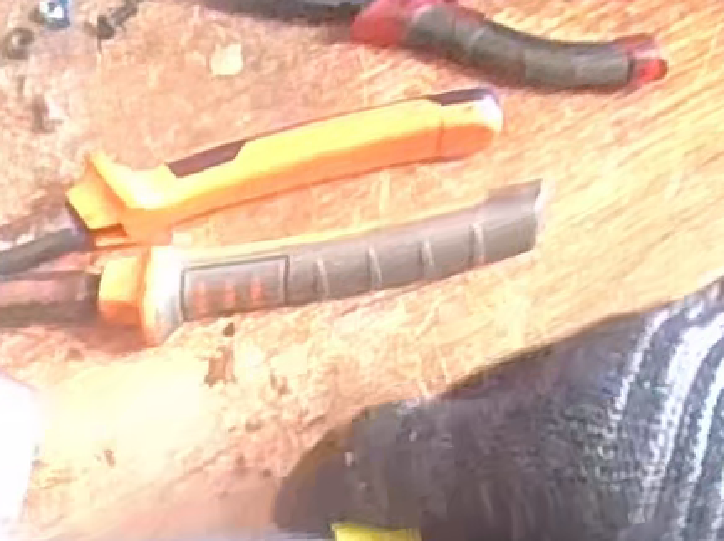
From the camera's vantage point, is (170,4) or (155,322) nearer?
(155,322)

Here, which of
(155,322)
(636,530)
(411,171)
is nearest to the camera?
(636,530)

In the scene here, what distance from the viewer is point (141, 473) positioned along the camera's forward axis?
30.6 cm

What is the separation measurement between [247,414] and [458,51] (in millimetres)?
133

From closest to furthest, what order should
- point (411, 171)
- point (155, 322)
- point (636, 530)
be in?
point (636, 530), point (155, 322), point (411, 171)

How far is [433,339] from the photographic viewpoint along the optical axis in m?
0.320

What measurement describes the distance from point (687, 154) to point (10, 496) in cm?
22.2

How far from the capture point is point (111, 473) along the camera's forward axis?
305mm

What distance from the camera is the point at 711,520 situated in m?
0.186

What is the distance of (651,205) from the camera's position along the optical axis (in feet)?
1.098

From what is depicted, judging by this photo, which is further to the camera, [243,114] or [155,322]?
[243,114]

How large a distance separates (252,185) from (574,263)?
0.100 metres

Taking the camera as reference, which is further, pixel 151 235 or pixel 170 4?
pixel 170 4

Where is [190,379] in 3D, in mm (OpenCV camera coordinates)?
(-50, 32, 316)

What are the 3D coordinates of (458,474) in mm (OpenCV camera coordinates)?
(18, 39, 208)

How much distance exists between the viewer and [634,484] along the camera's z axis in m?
0.190

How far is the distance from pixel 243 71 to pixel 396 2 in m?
0.054

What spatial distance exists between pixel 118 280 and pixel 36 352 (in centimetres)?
3.9

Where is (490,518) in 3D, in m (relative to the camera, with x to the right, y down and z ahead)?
(0.024, 0.047, 0.206)

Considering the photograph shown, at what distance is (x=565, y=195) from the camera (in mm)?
338

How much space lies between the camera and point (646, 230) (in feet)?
1.091

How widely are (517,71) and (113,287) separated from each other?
142mm

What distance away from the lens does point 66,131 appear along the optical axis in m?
0.345
